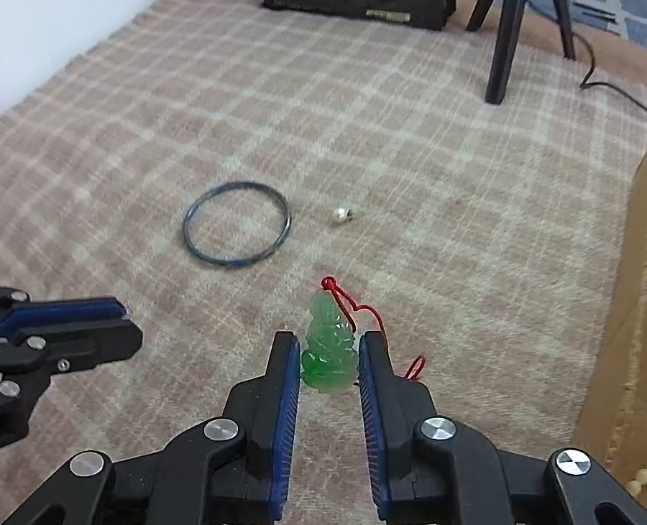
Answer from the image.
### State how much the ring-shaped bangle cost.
Can't tell from the photo.

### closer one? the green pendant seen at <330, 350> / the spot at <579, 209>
The green pendant seen at <330, 350>

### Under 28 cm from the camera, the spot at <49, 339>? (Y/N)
Y

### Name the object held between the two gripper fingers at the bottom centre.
A green gourd-shaped pendant

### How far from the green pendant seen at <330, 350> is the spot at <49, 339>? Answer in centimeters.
~10.2 cm

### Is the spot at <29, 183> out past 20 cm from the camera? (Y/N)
Y

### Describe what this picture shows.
A black and blue robot gripper holds a green gourd-shaped pendant with a red cord above a beige checked cloth, where a dark bluish ring and a small shiny bead also lie, with part of another gripper at the left.

